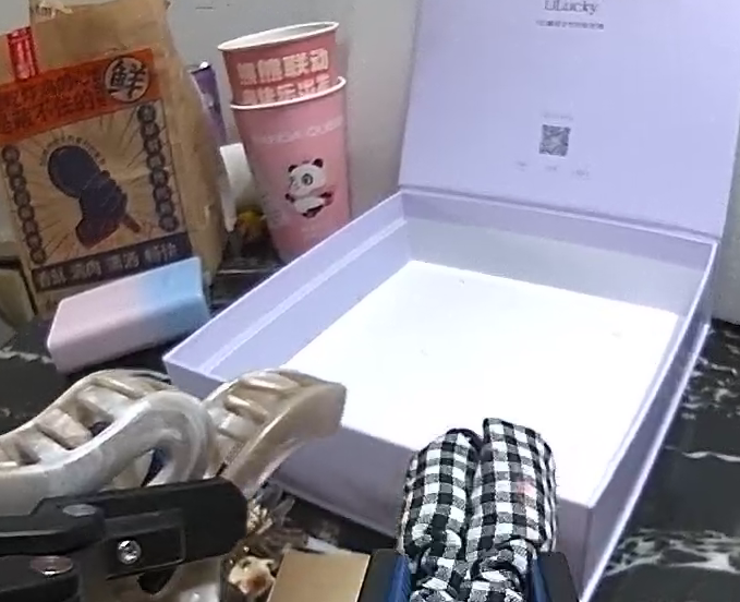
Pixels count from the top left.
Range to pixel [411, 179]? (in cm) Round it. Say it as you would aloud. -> forty-seven centimetres
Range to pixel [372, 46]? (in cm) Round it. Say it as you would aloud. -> forty-eight centimetres
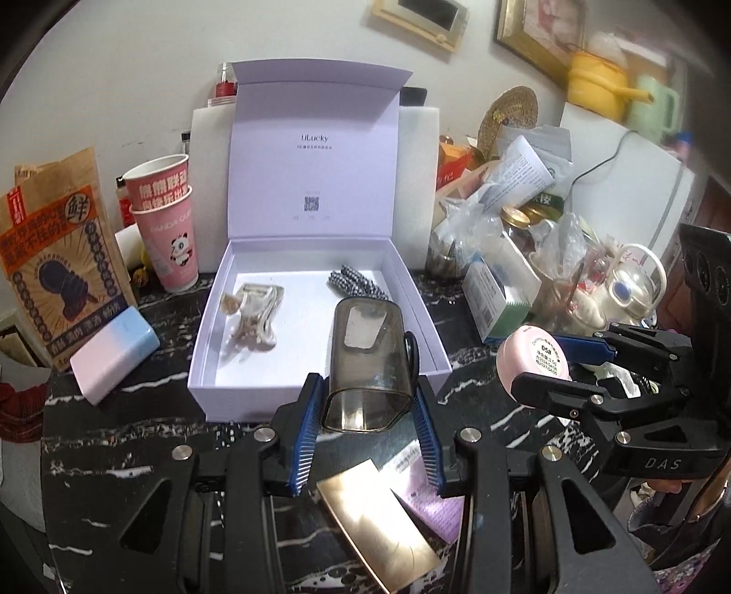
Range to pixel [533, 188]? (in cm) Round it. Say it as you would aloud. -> forty centimetres
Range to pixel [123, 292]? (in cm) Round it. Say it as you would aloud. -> twenty-five centimetres
